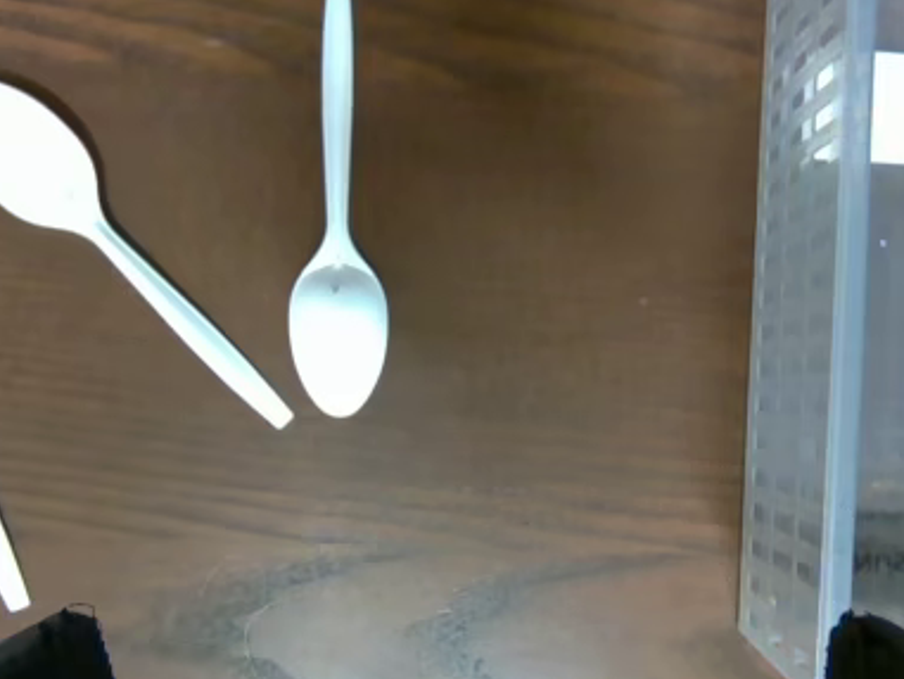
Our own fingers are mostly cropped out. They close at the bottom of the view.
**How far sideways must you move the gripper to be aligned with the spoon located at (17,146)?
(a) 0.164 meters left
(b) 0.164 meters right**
a

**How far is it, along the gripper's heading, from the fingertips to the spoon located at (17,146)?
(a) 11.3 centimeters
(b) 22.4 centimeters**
b

